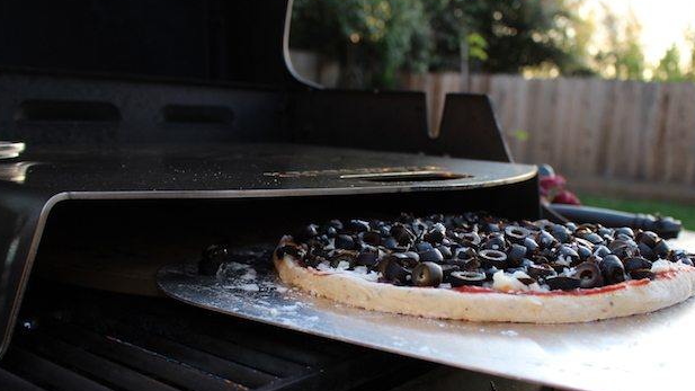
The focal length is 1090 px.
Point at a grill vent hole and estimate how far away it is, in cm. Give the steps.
Pixel: (68, 110)
Edges: (19, 110), (118, 112)
Apparent size = sqrt((118 - 19)^2 + (112 - 110)^2) = 99 px
Real size: about 9.4 cm
Distance from the camera = focal length * real size / apparent size = 1090 * 9.4 / 99 = 103.5 cm
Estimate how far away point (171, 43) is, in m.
1.12
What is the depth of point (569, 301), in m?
0.65
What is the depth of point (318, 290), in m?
0.68
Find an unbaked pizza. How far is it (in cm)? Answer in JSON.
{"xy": [489, 267], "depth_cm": 69.5}
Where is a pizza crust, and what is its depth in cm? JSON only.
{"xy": [499, 303], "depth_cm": 64.6}
